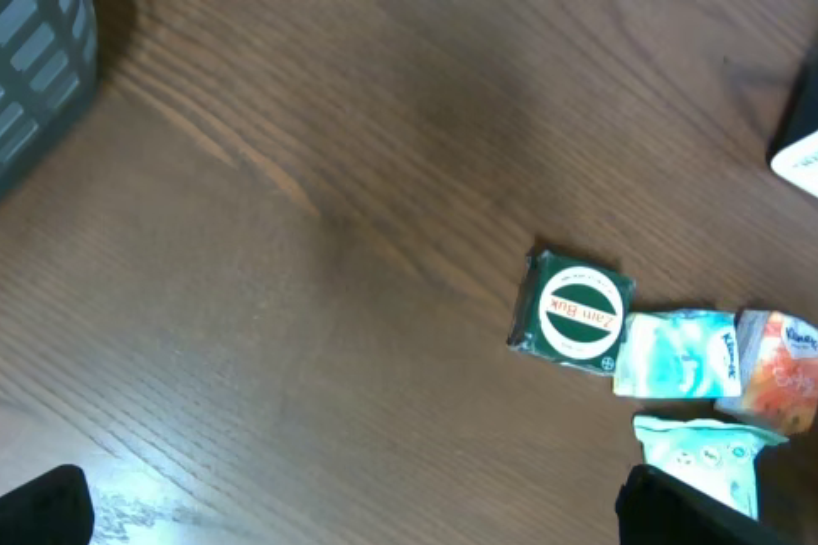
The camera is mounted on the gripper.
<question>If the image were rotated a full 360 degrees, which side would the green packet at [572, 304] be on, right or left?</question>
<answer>right</answer>
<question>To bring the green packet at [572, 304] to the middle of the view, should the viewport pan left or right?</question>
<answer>right</answer>
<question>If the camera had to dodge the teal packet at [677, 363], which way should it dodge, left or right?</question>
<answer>left</answer>
